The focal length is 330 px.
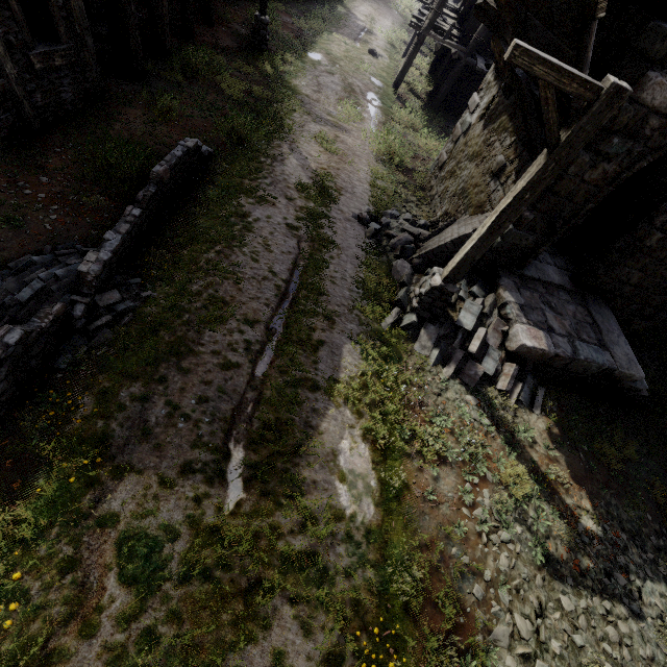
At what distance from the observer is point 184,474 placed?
13.6ft

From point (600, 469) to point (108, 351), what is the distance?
363 inches

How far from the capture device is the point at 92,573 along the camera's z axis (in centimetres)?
332

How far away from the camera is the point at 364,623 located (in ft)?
12.7

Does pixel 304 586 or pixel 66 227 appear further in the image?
pixel 66 227

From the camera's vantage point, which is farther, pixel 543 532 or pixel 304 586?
pixel 543 532

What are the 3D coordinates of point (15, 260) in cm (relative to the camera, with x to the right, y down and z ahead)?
(-500, -115, 524)

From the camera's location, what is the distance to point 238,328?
572 cm

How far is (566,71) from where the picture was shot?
3.97 meters

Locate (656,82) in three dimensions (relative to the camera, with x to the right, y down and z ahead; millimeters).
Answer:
(4874, -3787, 5039)

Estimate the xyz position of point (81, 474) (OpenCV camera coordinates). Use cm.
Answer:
(-287, 161, 380)

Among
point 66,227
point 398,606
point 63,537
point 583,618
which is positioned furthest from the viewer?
point 66,227

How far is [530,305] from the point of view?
772 centimetres

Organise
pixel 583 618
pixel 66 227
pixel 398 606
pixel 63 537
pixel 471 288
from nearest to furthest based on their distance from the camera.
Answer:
pixel 63 537, pixel 398 606, pixel 583 618, pixel 66 227, pixel 471 288

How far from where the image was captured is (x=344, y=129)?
12.7 meters

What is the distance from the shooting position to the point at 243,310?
19.7 feet

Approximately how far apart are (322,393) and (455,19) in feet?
85.9

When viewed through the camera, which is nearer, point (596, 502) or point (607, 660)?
point (607, 660)

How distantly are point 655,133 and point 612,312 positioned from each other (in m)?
5.27

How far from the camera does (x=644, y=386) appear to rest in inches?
313

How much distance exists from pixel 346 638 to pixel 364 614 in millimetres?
323

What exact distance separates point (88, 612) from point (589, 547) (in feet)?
23.3

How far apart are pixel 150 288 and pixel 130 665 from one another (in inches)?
191
